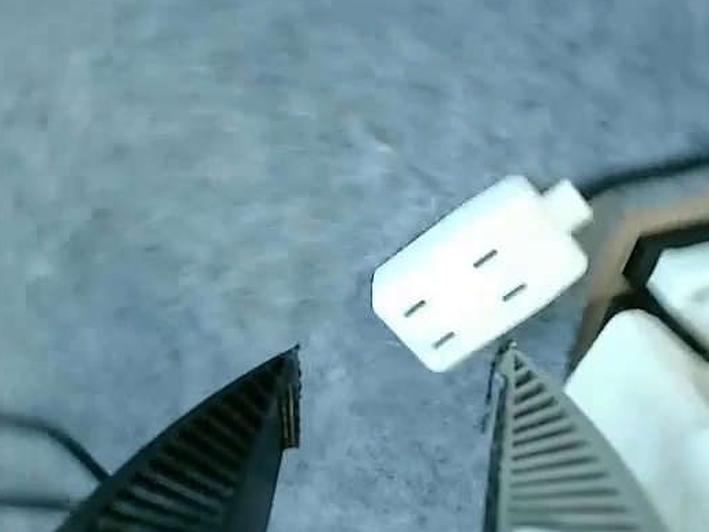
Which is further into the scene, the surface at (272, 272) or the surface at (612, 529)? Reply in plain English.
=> The surface at (272, 272), it's more distant.
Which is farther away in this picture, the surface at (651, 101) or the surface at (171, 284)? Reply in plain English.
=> The surface at (171, 284), by depth.
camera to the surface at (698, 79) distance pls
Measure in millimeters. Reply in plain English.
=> The camera is 154mm from the surface at (698, 79).
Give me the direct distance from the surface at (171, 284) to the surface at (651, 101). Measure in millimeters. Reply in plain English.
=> Straight line: 140mm.
